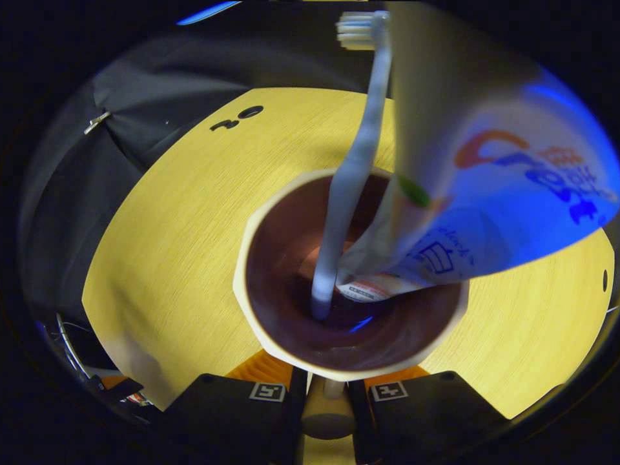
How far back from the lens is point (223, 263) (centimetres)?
20.8cm

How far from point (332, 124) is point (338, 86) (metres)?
0.153m

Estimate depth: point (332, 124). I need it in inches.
11.0in

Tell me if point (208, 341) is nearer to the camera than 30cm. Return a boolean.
true

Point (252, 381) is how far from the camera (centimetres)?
6.8cm

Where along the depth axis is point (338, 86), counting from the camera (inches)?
12.6in

